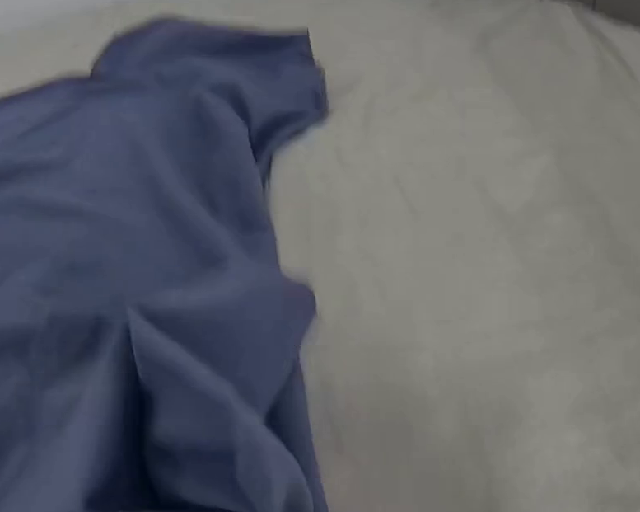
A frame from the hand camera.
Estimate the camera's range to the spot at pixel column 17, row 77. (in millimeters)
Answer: 477
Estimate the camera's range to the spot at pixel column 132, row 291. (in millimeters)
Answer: 208
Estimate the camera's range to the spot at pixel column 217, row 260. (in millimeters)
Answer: 220
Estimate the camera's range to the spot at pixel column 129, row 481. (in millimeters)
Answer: 134
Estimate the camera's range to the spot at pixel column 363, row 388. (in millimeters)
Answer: 181
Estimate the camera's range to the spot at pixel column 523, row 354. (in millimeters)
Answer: 191
